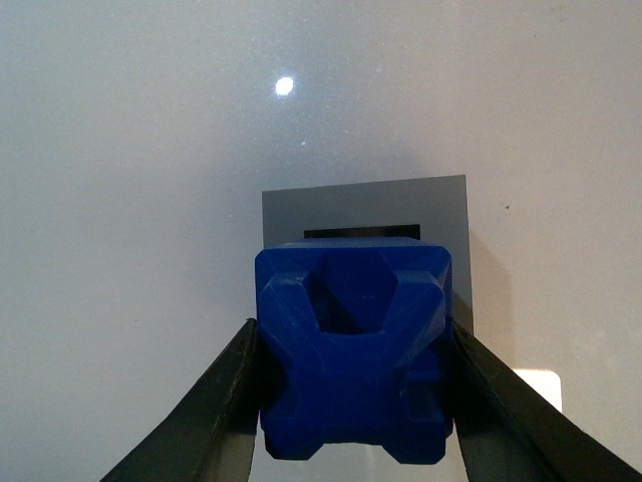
what is distance of the spot at pixel [48, 272] to the camera
In inches, please. Answer in a sentence.
Answer: Along the camera's viewing axis, the spot at pixel [48, 272] is 11.1 inches out.
Give me the direct distance from the spot at pixel [61, 34] to the spot at pixel [229, 414]. In inches, please. Answer in a sentence.
Answer: The spot at pixel [61, 34] and the spot at pixel [229, 414] sit about 12.9 inches from each other.
Find the distance between the spot at pixel [178, 237] and the camera. In inches, please. Answer in a sentence.
Answer: From where the picture was taken, the spot at pixel [178, 237] is about 10.3 inches away.
What is the distance between the spot at pixel [513, 422] and the spot at pixel [178, 237], measured point to point in inches? Answer in a sentence.
Answer: The distance of the spot at pixel [513, 422] from the spot at pixel [178, 237] is about 9.2 inches.
What depth does the camera see the spot at pixel [61, 34] at in inches? Answer in a sentence.
Answer: The range from the camera to the spot at pixel [61, 34] is 11.1 inches.
Work out how far the spot at pixel [513, 422] is from the camera's viewpoint. In inches, please. Answer in a sentence.
Answer: Seen from the camera, the spot at pixel [513, 422] lies at a depth of 2.7 inches.
Report the point-to-point distance between the spot at pixel [297, 26] and the spot at pixel [48, 272]. In inches, please. Answer in a sentence.
Answer: A string stretched from the spot at pixel [297, 26] to the spot at pixel [48, 272] would measure 9.4 inches.
Is the spot at pixel [297, 26] less than 20 inches away from where the picture was taken? (yes/no)
Answer: Yes
